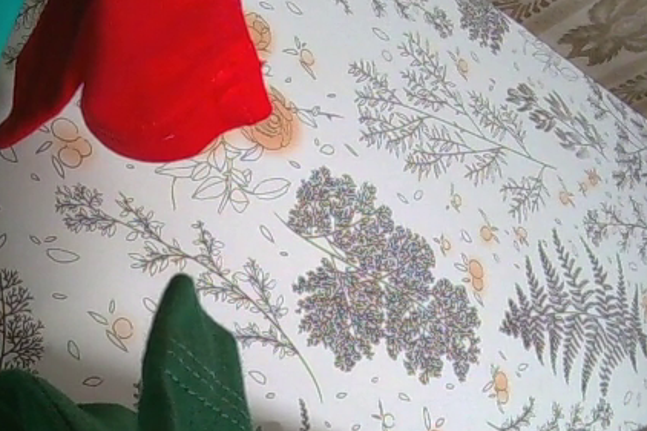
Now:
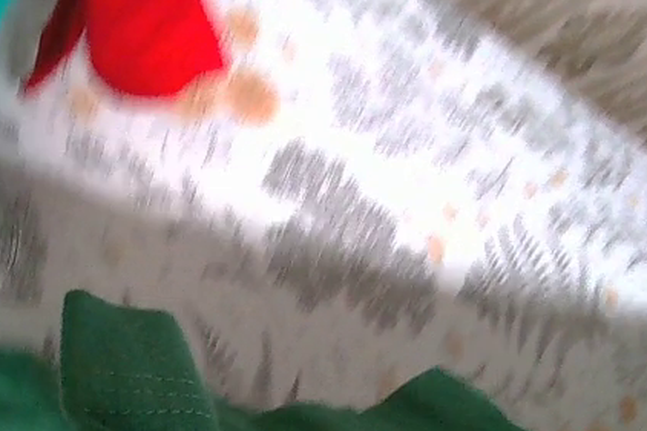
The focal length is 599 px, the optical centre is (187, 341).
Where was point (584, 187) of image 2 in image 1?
[618, 185]
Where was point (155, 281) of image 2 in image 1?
hidden
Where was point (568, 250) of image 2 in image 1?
[606, 260]
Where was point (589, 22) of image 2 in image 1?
[622, 2]
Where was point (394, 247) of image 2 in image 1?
[432, 284]
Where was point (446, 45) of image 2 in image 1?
[474, 34]
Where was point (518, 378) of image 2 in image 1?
[567, 410]
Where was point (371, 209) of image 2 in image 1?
[405, 242]
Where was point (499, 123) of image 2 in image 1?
[531, 121]
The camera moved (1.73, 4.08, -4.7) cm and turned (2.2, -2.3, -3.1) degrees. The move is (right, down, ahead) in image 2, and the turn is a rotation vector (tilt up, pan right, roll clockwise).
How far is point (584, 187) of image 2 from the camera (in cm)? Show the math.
In image 1: (618, 185)
Lens distortion: small
Without the rotation = (618, 185) rotated by (-2.2, 2.3, 3.1) degrees = (659, 230)
Parallax in x = 659 - 584 = 75 px
Pixels from centre = 659 - 187 = 472 px
Depth = (focal length × move right - pixels from centre × move ahead) / parallax = (599 × 1.73 - 472 × (-4.7)) / 75 = (1036.27 - (-2218.4)) / 75 = 3254.67 / 75 = 43.4 cm
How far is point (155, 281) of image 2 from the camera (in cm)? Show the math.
In image 1: hidden, so can't triangulate
Estimated depth ≈ 26.4 cm
